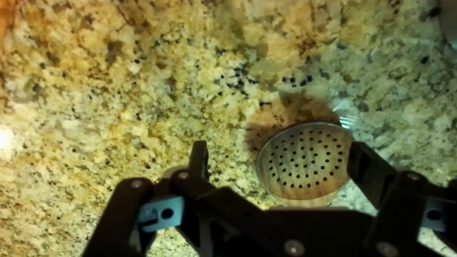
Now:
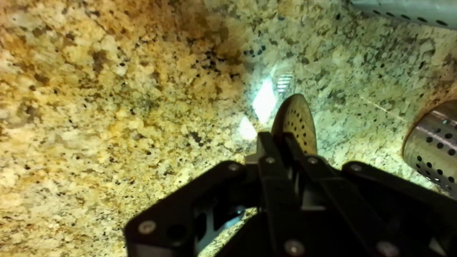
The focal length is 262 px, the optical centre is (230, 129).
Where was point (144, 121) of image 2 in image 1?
[149, 131]
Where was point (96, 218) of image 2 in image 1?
[82, 219]
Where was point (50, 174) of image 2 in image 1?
[45, 159]
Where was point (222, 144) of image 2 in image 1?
[234, 181]
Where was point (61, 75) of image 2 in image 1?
[72, 59]
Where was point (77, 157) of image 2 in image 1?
[73, 150]
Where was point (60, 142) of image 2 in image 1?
[60, 129]
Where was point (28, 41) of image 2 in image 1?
[46, 15]
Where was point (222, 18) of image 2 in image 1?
[263, 31]
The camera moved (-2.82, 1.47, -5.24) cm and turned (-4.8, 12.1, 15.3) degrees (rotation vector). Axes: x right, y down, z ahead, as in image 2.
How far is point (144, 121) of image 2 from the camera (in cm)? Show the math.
Same point in image 1: (149, 131)
Lens distortion: small
Corrected for the turn = (149, 131) rotated by (4.8, -12.1, -15.3) degrees = (85, 140)
Parallax in x = 85 - 144 = -59 px
Pixels from centre = 85 - 230 = -145 px
Depth = (focal length * move right - pixels from centre * move ahead) / parallax = (262 * (-2.82) - (-145) * (-5.24)) / (-59) = (-738.84 - 759.8) / (-59) = -1498.64 / (-59) = 25.4 cm
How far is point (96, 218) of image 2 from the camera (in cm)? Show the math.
Same point in image 1: (82, 219)
Lens distortion: small
Corrected for the turn = (82, 219) rotated by (4.8, -12.1, -15.3) degrees = (37, 254)
Parallax in x = 37 - 96 = -59 px
Pixels from centre = 37 - 230 = -193 px
Depth = (focal length * move right - pixels from centre * move ahead) / parallax = (262 * (-2.82) - (-193) * (-5.24)) / (-59) = (-738.84 - 1011.32) / (-59) = -1750.16 / (-59) = 29.7 cm
